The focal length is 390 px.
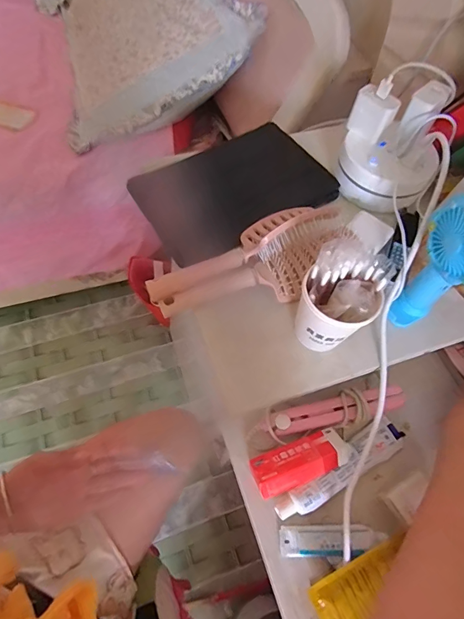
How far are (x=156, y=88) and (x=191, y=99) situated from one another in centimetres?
8.2

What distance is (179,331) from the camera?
117.0 cm

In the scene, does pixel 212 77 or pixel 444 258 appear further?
pixel 212 77

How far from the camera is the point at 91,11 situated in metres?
1.06

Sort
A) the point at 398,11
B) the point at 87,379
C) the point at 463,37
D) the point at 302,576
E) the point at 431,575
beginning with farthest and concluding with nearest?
the point at 87,379 > the point at 398,11 > the point at 463,37 > the point at 302,576 > the point at 431,575

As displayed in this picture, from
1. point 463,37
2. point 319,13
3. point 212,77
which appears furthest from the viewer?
point 212,77

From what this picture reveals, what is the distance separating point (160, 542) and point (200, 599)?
14.6 cm

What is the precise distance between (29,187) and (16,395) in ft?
1.88

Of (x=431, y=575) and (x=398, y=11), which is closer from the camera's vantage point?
(x=431, y=575)

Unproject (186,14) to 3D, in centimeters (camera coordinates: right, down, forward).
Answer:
(-10.3, -66.2, 84.2)

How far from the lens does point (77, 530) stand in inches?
18.17

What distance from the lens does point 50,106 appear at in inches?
35.50

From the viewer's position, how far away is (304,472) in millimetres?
428

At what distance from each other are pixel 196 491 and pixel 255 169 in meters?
0.82

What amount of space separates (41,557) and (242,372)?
312 millimetres

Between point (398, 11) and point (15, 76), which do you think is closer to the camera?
point (398, 11)

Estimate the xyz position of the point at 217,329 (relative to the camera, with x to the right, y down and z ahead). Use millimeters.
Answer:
(-16, 21, 424)

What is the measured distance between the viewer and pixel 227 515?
997 millimetres

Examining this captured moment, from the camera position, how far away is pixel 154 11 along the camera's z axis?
34.36 inches

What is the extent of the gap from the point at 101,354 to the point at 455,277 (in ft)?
3.31

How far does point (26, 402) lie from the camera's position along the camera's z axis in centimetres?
105.9

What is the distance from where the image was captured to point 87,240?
1010 millimetres

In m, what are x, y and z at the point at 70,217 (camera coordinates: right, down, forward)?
(-0.411, -0.233, 0.955)
